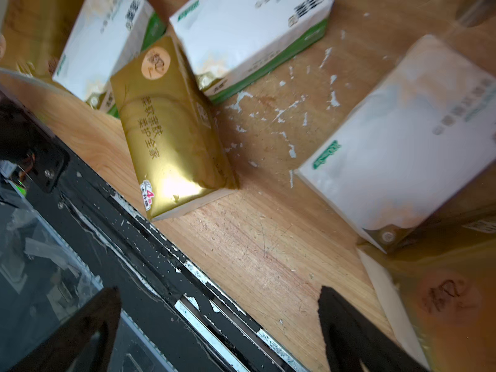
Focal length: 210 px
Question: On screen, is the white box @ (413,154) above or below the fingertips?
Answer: Above.

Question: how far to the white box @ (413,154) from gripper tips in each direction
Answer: 5.4 in right, 1.4 in up, 3.2 in forward.

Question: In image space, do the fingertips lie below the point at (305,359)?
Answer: No.

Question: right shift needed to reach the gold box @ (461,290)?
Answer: Yes.

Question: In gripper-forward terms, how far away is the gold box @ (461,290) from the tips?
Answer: Roughly 1.0 in.

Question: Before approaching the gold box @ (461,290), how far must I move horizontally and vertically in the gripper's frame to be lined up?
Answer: 5.8 in right, 1.0 in down.

